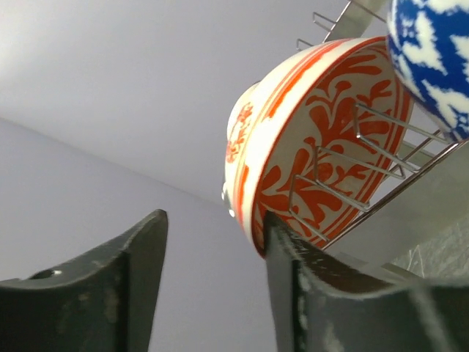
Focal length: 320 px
| the bowl at pixel (464, 43) sideways correction | 2.4 inches right |
